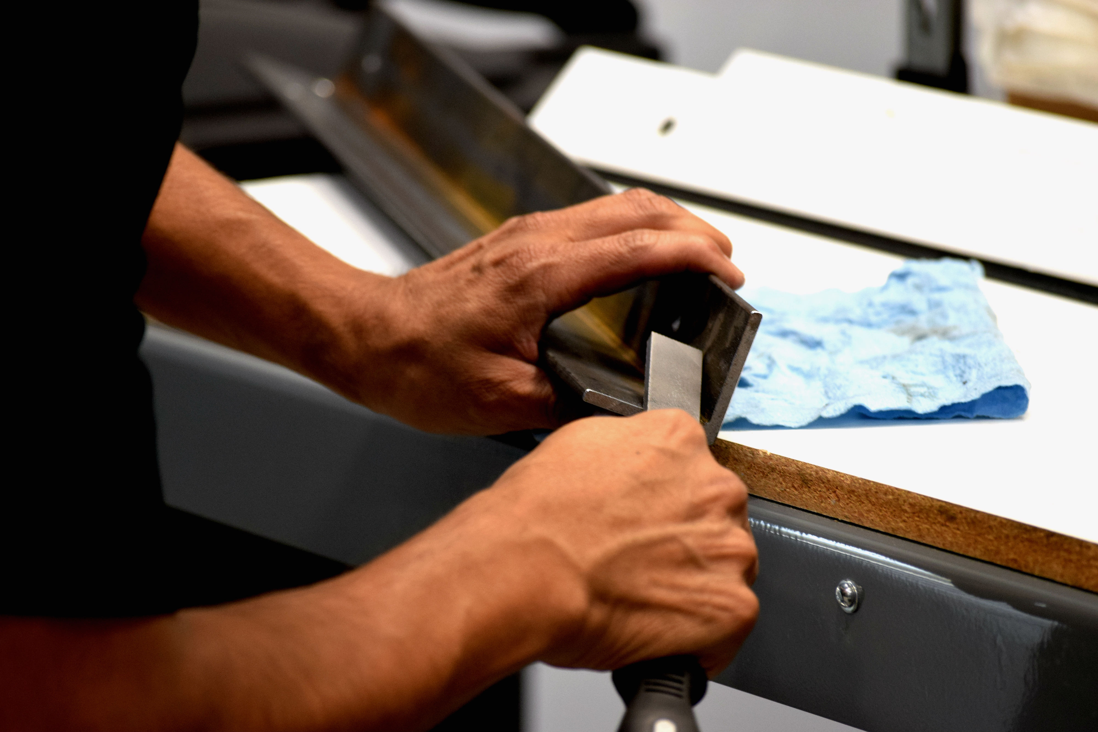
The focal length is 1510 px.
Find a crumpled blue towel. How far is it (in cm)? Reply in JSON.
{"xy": [881, 351], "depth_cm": 93.5}
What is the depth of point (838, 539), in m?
0.85
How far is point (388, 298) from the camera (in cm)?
97.2
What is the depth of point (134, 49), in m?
0.75
